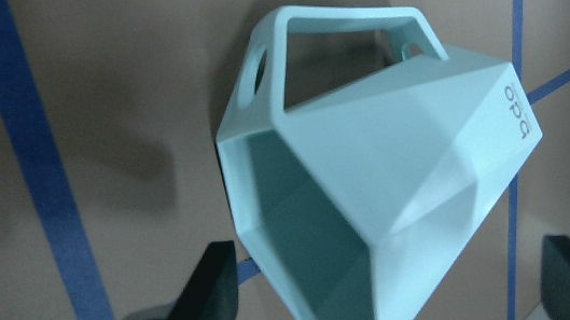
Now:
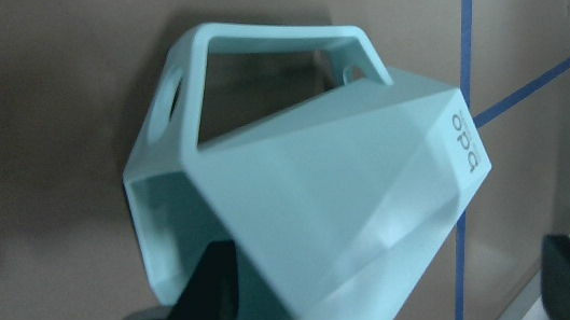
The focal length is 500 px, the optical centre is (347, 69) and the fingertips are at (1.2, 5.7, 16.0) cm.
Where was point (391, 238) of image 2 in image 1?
[449, 191]
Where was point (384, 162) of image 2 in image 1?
[442, 125]
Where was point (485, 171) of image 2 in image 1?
[536, 139]
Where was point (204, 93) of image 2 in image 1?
[286, 65]
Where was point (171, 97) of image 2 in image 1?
[255, 71]
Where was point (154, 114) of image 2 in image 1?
[242, 85]
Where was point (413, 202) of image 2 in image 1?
[469, 160]
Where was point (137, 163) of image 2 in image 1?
[229, 127]
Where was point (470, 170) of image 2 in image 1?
[522, 137]
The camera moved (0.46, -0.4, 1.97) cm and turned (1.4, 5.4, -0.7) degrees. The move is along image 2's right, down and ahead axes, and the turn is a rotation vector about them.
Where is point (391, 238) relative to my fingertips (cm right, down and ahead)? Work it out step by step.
In image 1: (449, 191)
Lens distortion: small
Corrected for the turn = (449, 191) rotated by (-1.4, -5.4, 0.7) degrees = (400, 203)
Shift in y = 203 - 238 = -35 px
Pixels from centre = 203 - 69 = 134 px
Depth = (focal length * move down - pixels from centre * move ahead) / shift = (500 * (-0.4) - 134 * 1.97) / (-35) = (-200 - 263.98) / (-35) = -463.98 / (-35) = 13.3 cm
Right of the camera = (x - centre x) * depth / focal length = (391 - 347) * 13.3 / 500 = 1.2 cm
Down from the camera = (y - centre y) * depth / focal length = (238 - 69) * 13.3 / 500 = 4.5 cm
From the fingertips = (right, down, depth) - fingertips = (1.2, 4.5, 13.3) - (1.2, 5.7, 16.0) = (0.0, -1.2, -2.7) cm
Between the fingers? maybe
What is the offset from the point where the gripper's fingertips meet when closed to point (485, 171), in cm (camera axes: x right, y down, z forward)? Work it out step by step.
In image 1: (536, 139)
Lens distortion: small
Corrected for the turn = (536, 139) rotated by (-1.4, -5.4, 0.7) degrees = (484, 151)
Shift in y = 151 - 171 = -20 px
Pixels from centre = 151 - 69 = 82 px
Depth = (focal length * move down - pixels from centre * move ahead) / shift = (500 * (-0.4) - 82 * 1.97) / (-20) = (-200 - 161.54) / (-20) = -361.54 / (-20) = 18.1 cm
Right of the camera = (x - centre x) * depth / focal length = (485 - 347) * 18.1 / 500 = 5.0 cm
Down from the camera = (y - centre y) * depth / focal length = (171 - 69) * 18.1 / 500 = 3.7 cm
From the fingertips = (right, down, depth) - fingertips = (5.0, 3.7, 18.1) - (1.2, 5.7, 16.0) = (3.8, -2.0, 2.1) cm
Between the fingers? no
